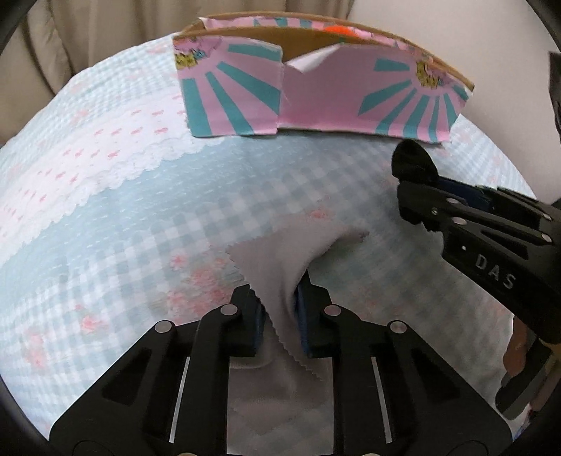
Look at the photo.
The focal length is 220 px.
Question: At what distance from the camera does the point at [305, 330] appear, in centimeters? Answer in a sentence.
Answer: The distance from the camera to the point at [305, 330] is 7.2 centimeters.

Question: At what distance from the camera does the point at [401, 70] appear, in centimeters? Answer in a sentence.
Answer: The distance from the camera to the point at [401, 70] is 13.7 centimeters.

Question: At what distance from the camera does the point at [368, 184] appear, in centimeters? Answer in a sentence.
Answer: The distance from the camera to the point at [368, 184] is 16.9 centimeters.

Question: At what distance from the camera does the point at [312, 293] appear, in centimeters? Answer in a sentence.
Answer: The distance from the camera to the point at [312, 293] is 9.0 centimeters.

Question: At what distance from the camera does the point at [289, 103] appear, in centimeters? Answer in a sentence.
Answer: The distance from the camera to the point at [289, 103] is 16.5 centimeters.

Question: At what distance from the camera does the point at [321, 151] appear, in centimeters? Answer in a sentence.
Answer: The distance from the camera to the point at [321, 151] is 18.6 centimeters.

